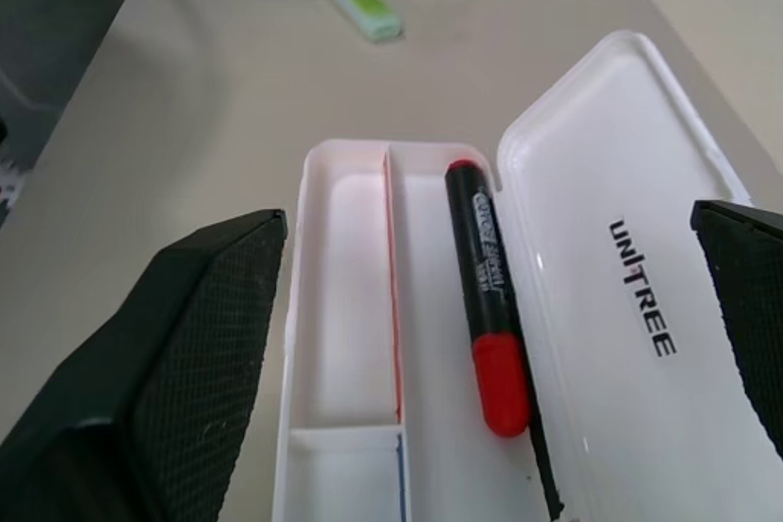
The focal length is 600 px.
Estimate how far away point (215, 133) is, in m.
0.300
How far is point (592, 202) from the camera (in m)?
0.225
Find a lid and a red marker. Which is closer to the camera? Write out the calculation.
Lid: at (609, 414), depth: about 18.7 cm
Red marker: at (487, 287), depth: about 23.7 cm
Compare the depths: 18.7 < 23.7
Answer: lid
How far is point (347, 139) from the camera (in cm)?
28.2
